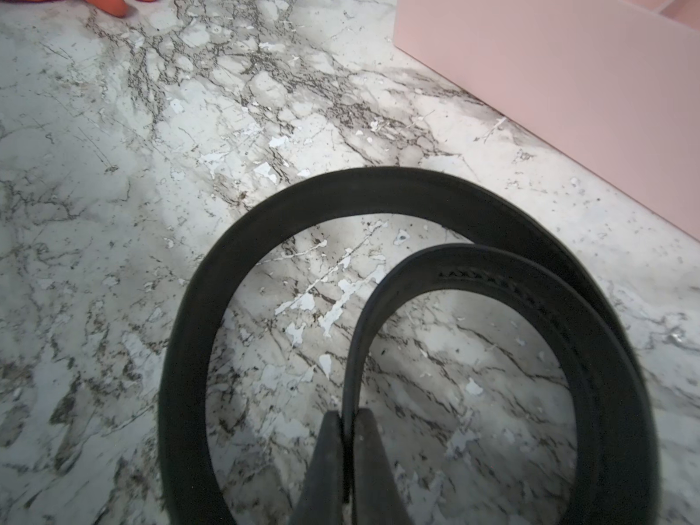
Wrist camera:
Camera-to-surface at [101, 398] range? Tell me briefly. Looks like 12.4 cm.
Camera-to-surface at [123, 480] range? Tell me briefly. Looks like 11.2 cm.
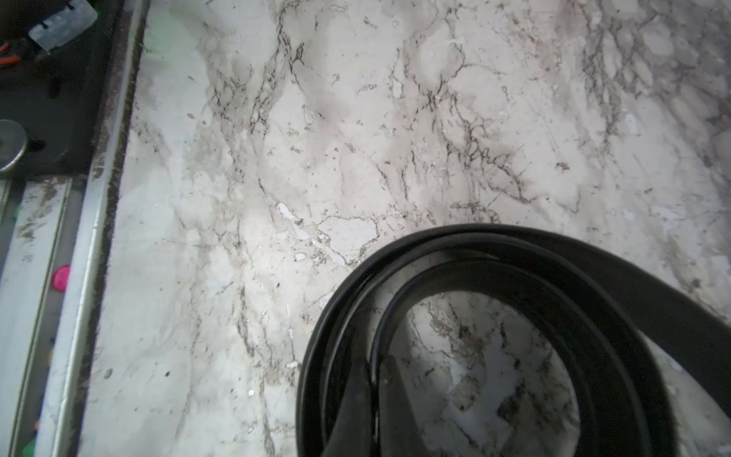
Camera-to-surface at [227, 66] range? Tell me briefly. Looks like 16.4 cm.
Camera-to-surface at [486, 53] range? Tell me briefly. Looks like 17.6 cm.
